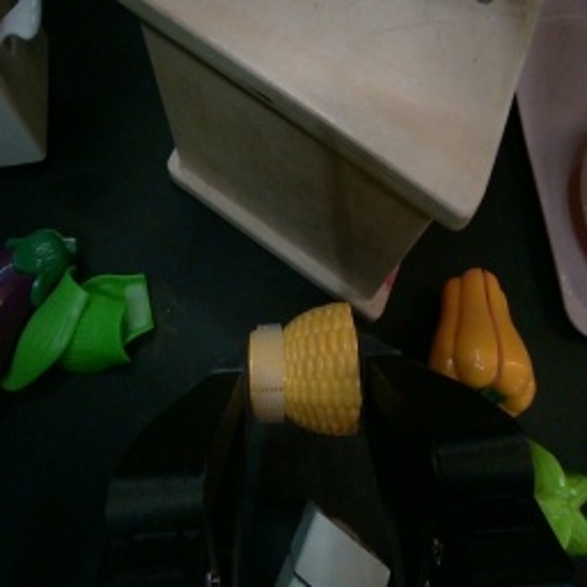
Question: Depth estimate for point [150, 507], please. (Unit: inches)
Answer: The camera is 2.7 in from point [150, 507].

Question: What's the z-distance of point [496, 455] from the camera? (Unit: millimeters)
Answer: Close to 72 mm.

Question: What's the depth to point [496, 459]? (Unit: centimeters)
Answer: Roughly 7.2 cm from the viewpoint.

